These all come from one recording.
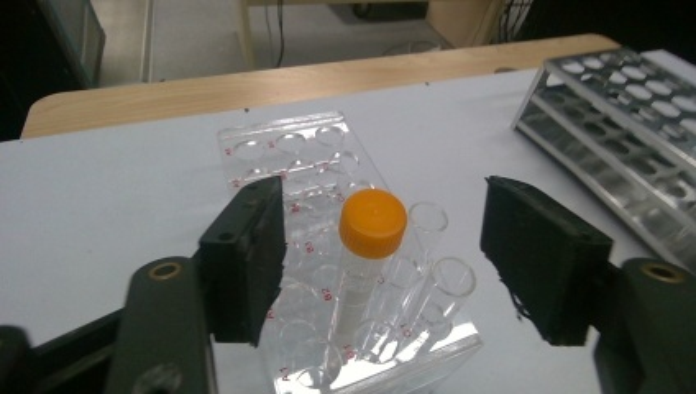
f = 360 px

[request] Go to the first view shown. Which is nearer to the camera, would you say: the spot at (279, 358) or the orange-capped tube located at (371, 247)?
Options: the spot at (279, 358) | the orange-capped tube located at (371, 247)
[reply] the orange-capped tube located at (371, 247)
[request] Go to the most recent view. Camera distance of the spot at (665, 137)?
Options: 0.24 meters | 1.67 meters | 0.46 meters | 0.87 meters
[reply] 0.24 meters
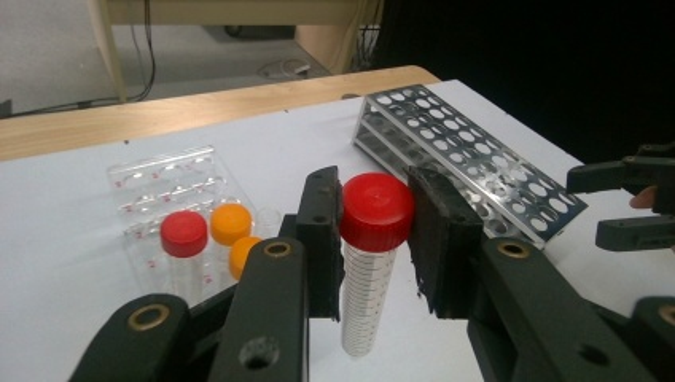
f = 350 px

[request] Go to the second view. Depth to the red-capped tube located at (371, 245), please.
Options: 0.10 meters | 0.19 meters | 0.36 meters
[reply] 0.10 meters
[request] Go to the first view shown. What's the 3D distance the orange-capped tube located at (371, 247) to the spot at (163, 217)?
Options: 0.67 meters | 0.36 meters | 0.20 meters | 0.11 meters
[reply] 0.20 meters
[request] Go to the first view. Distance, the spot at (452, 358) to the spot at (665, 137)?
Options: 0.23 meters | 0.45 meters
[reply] 0.23 meters
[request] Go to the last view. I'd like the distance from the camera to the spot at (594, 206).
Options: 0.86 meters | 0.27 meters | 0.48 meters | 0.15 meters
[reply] 0.48 meters
